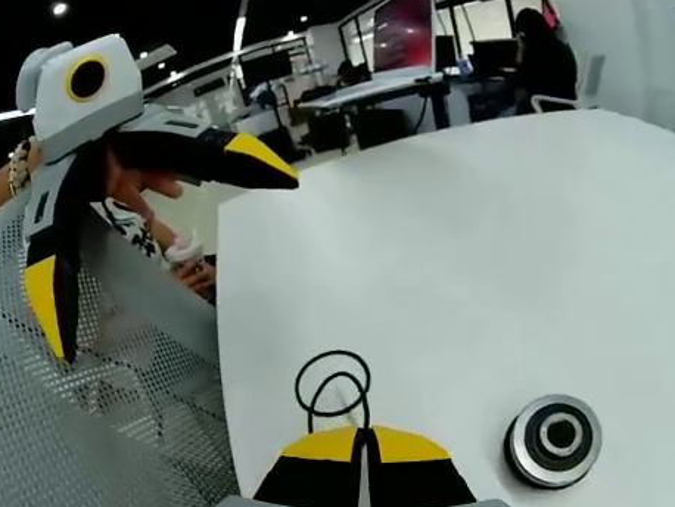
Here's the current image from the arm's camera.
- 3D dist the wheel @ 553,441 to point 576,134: 619 mm
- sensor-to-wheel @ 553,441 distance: 82 mm
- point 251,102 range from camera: 3558 mm
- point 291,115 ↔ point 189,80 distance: 2312 mm
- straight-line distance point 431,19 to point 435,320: 594 mm
